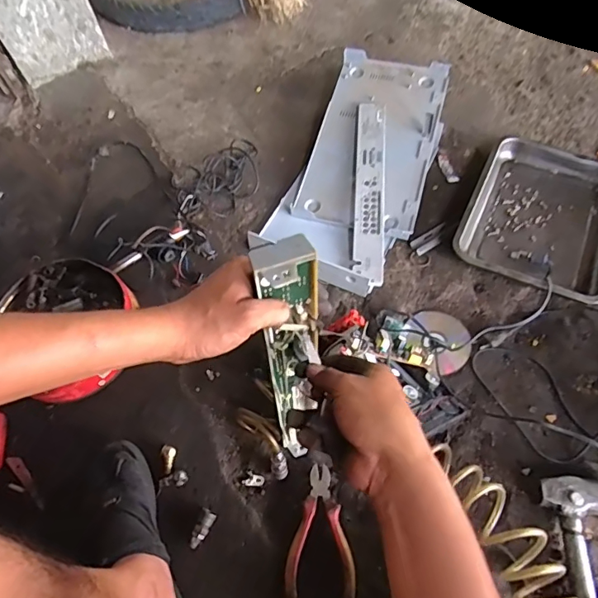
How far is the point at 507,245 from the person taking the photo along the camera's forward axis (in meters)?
0.878

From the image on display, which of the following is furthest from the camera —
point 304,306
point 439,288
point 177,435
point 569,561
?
point 439,288

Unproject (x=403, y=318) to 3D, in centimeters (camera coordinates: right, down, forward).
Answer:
(18.1, 3.4, 82.9)

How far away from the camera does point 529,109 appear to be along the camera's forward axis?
106.8 cm

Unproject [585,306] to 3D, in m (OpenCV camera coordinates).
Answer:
(0.481, 0.013, 0.806)

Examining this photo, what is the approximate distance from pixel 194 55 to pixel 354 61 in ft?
1.469

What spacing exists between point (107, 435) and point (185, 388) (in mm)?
139

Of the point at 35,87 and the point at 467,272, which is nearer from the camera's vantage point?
the point at 467,272

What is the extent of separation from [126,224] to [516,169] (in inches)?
31.11

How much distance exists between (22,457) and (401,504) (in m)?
0.667

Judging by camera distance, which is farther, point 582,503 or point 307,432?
point 582,503

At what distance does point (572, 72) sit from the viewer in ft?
3.663

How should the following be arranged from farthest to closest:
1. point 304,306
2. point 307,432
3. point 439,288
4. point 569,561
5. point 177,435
point 439,288
point 177,435
point 569,561
point 304,306
point 307,432

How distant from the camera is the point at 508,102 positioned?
3.559 ft

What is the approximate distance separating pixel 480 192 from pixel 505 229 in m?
0.084

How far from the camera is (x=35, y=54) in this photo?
3.688 ft

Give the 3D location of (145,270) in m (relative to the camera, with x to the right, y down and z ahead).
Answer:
(-0.276, -0.051, 0.864)

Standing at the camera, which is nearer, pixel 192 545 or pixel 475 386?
pixel 192 545

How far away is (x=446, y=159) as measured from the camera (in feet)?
3.310

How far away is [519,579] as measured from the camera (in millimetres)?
570

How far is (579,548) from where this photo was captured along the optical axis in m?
0.610

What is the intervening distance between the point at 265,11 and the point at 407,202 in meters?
0.718

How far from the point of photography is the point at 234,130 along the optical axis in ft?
3.494
